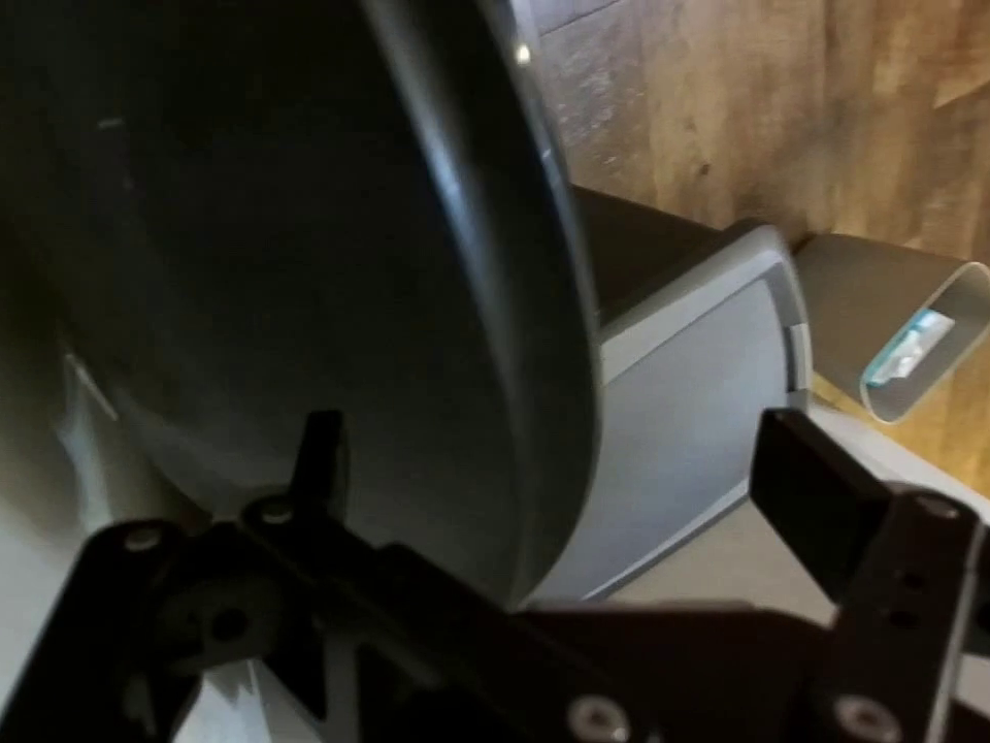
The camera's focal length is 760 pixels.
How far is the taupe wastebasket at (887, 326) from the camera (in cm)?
138.5
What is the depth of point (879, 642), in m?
0.08
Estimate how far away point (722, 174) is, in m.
1.32
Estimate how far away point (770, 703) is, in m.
0.08
